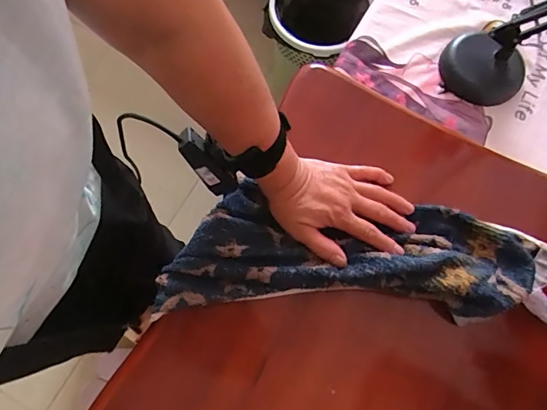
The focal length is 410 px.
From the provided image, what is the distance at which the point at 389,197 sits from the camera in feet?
1.42

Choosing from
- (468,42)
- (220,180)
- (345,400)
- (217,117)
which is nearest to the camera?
(217,117)

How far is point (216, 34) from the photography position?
9.84 inches

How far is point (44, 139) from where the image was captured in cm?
17.6

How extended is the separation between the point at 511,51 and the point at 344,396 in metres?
0.61

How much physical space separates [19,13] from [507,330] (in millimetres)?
469

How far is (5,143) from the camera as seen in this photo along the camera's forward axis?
155 millimetres

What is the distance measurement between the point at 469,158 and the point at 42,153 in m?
0.45

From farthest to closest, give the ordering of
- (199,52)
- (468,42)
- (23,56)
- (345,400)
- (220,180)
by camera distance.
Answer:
1. (468,42)
2. (345,400)
3. (220,180)
4. (199,52)
5. (23,56)

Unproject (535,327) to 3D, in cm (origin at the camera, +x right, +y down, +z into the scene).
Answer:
(25.9, 12.1, 41.7)

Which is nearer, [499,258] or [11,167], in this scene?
[11,167]

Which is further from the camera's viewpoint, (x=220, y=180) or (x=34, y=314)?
(x=220, y=180)

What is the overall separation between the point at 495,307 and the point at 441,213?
0.10 m

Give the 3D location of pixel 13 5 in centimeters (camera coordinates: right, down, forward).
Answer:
(-9.4, -7.2, 14.4)

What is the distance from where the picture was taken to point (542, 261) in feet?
1.40

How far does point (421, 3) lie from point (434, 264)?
0.58m

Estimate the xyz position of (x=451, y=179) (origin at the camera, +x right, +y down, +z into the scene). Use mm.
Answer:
(220, -31, 517)

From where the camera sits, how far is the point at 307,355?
18.15 inches

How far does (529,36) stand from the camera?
656mm

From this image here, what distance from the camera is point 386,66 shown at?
72.4 centimetres

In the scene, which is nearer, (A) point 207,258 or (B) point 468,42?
(A) point 207,258

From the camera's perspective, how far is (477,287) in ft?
1.25

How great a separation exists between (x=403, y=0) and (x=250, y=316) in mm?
639
